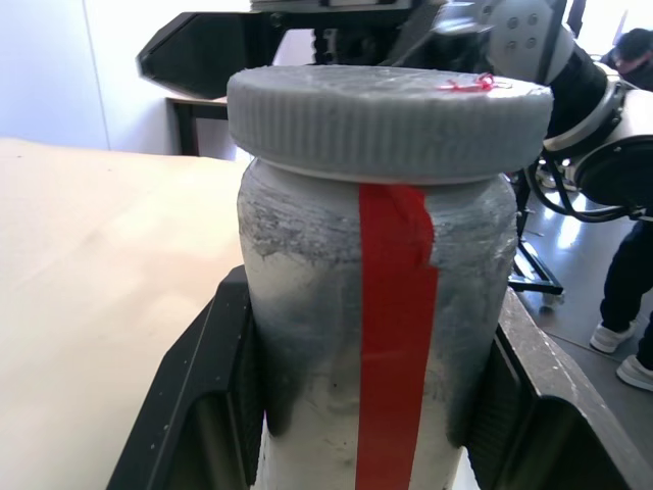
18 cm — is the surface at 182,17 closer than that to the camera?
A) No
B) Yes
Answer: B
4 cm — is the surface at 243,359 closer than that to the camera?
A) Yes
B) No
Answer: B
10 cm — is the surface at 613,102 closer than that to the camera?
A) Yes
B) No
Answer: B
